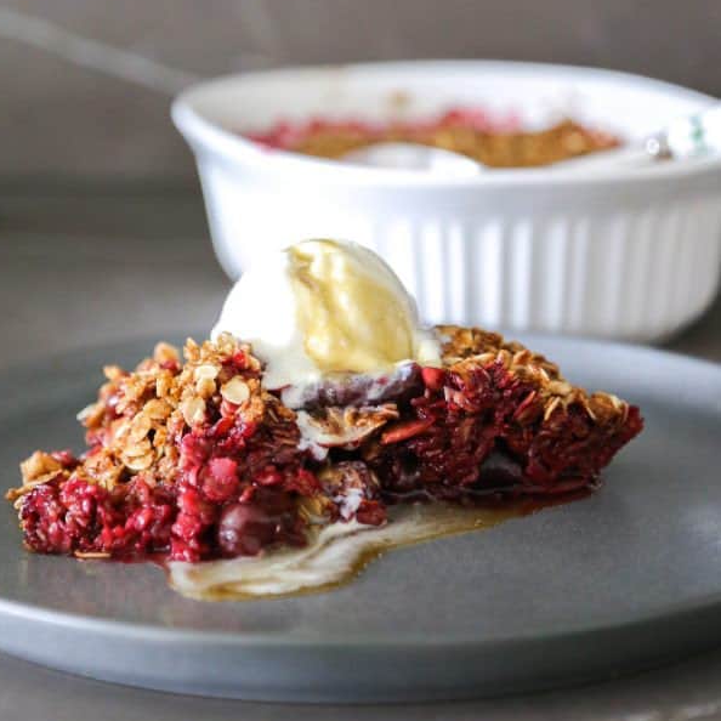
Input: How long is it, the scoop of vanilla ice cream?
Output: about 1.9 inches
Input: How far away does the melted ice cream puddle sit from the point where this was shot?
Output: about 22.3 inches
